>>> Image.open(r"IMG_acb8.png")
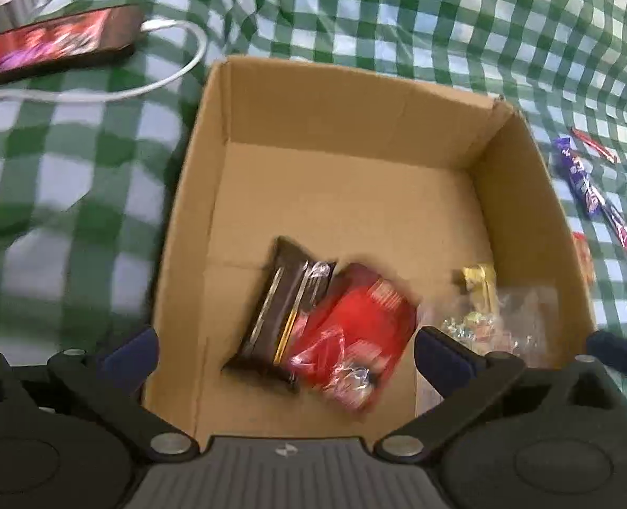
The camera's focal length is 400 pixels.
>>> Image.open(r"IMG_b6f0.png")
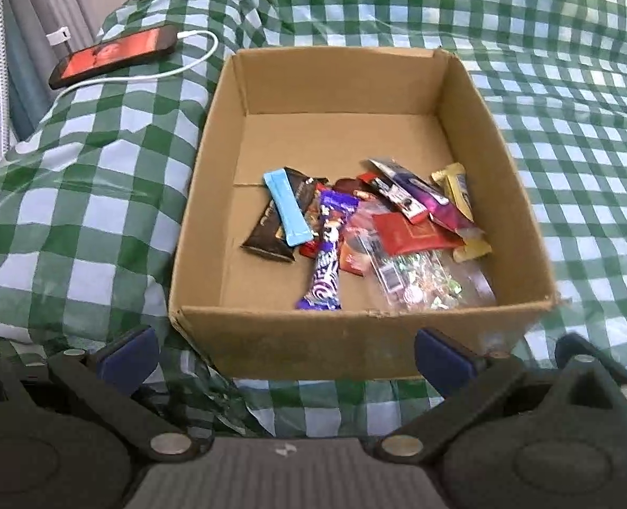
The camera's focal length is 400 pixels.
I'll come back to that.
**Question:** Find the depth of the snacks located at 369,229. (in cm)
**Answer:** 38.2 centimetres

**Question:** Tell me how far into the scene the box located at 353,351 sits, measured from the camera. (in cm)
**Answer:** 29.1 centimetres

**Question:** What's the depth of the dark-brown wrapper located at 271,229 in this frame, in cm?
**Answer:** 38.1 centimetres

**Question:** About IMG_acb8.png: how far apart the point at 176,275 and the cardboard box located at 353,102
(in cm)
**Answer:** 21.7 centimetres

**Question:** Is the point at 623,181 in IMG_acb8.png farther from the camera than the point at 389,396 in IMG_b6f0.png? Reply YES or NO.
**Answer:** YES

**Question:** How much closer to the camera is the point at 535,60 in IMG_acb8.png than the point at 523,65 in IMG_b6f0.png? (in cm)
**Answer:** 8.4 centimetres

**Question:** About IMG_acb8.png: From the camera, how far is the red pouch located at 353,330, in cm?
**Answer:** 29.0 centimetres

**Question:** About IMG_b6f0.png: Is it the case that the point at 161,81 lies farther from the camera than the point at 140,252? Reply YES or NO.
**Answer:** YES

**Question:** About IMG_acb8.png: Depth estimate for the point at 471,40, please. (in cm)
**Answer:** 50.6 centimetres

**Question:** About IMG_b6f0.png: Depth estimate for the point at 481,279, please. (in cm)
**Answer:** 35.4 centimetres

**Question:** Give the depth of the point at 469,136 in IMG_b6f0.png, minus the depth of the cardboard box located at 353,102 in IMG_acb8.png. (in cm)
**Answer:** 7.5 centimetres

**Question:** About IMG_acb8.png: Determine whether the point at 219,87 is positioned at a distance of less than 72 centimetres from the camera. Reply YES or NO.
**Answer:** YES

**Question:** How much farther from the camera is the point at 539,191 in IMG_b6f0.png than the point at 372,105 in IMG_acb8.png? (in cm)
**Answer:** 12.8 centimetres

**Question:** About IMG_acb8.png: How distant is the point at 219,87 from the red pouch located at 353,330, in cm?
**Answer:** 22.1 centimetres

